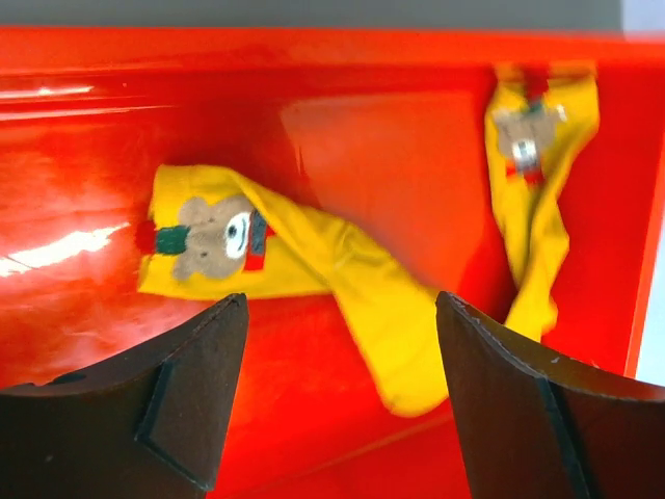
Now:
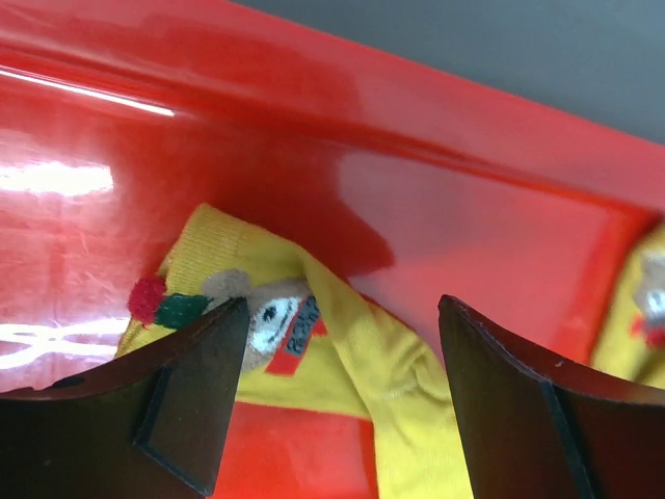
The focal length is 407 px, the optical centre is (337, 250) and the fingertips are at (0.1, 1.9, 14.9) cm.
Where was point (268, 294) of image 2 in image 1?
[224, 212]
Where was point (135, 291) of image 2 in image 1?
[137, 236]
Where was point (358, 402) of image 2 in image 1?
[318, 279]
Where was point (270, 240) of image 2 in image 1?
[209, 170]
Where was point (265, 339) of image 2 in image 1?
[235, 249]
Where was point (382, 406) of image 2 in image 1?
[336, 276]
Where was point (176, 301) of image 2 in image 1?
[165, 234]
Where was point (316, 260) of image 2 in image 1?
[243, 176]
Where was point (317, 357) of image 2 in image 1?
[274, 251]
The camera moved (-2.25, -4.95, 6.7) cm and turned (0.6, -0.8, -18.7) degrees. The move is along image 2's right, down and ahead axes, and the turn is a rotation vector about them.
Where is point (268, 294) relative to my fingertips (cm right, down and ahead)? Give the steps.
In image 1: (224, 212)
Lens distortion: small
With the camera's turn undone = (224, 212) rotated by (-0.6, 0.8, 18.7) degrees = (247, 183)
Disparity in y = 183 - 294 = -111 px
Pixels from centre = 183 - 250 = -67 px
Depth = (focal length * move down - pixels from centre * move ahead) / disparity = (407 * (-4.95) - (-67) * 6.7) / (-111) = (-2014.65 - (-448.9)) / (-111) = -1565.75 / (-111) = 14.1 cm
Right of the camera = (x - centre x) * depth / focal length = (268 - 337) * 14.1 / 407 = -2.4 cm
Down from the camera = (y - centre y) * depth / focal length = (294 - 250) * 14.1 / 407 = 1.5 cm
From the fingertips = (right, down, depth) - fingertips = (-2.4, 1.5, 14.1) - (0.1, 1.9, 14.9) = (-2.5, -0.4, -0.8) cm
Would the fingertips close on that exact spot? maybe
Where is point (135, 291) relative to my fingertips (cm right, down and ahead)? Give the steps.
In image 1: (137, 236)
Lens distortion: small
With the camera's turn undone = (137, 236) rotated by (-0.6, 0.8, 18.7) degrees = (158, 178)
Disparity in y = 178 - 291 = -113 px
Pixels from centre = 178 - 250 = -72 px
Depth = (focal length * move down - pixels from centre * move ahead) / disparity = (407 * (-4.95) - (-72) * 6.7) / (-113) = (-2014.65 - (-482.4)) / (-113) = -1532.25 / (-113) = 13.6 cm
Right of the camera = (x - centre x) * depth / focal length = (135 - 337) * 13.6 / 407 = -6.7 cm
Down from the camera = (y - centre y) * depth / focal length = (291 - 250) * 13.6 / 407 = 1.4 cm
From the fingertips = (right, down, depth) - fingertips = (-6.7, 1.4, 13.6) - (0.1, 1.9, 14.9) = (-6.8, -0.5, -1.3) cm
Would the fingertips close on that exact spot? no
